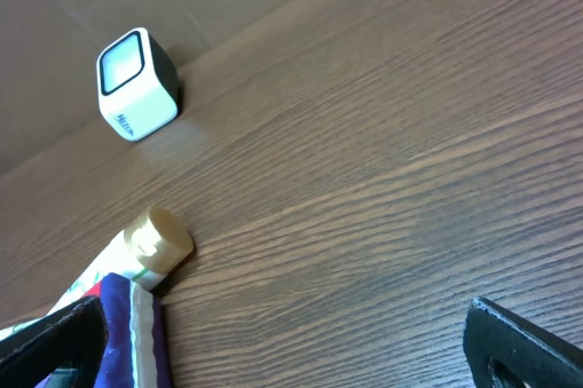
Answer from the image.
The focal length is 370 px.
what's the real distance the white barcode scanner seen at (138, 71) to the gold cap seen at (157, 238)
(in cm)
Around 27.5 cm.

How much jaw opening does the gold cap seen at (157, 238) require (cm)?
Probably around 4.5 cm.

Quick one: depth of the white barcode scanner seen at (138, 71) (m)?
0.458 m, roughly.

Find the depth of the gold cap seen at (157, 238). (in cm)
Its depth is about 26.6 cm.

